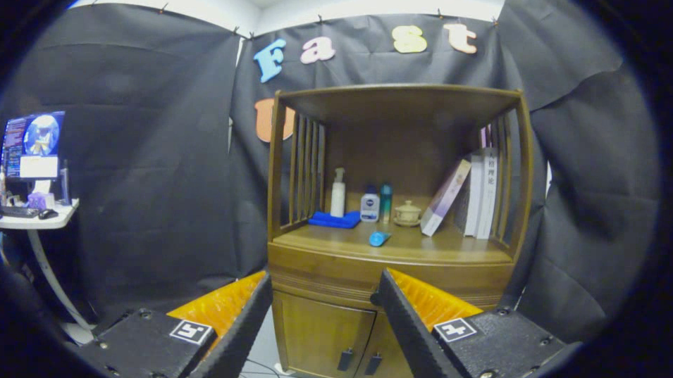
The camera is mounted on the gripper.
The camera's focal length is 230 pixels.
**Kindly provide the distance between the countertop @ (x=433, y=246) and the small lidded pot @ (x=407, y=212). (Unit: inches) Leave out the unit.**
7.7

**Q: distance between the folded blue cloth @ (x=330, y=220) and the white jar @ (x=370, y=203) in inches? Leave out the unit.**
5.9

**Which one is more distant from the lens: the small blue tube @ (x=379, y=238) or the small lidded pot @ (x=407, y=212)?**
small lidded pot

**Depth of the countertop @ (x=433, y=246) from the viewer in inches? Leave out the unit.**
18.5

**Of the folded blue cloth @ (x=330, y=220) and the surface at (x=368, y=51), which sits deeper in the scene?**
surface at (x=368, y=51)

**Which one is more in the foreground, the white jar @ (x=370, y=203) or the surface at (x=194, y=78)?**
white jar @ (x=370, y=203)

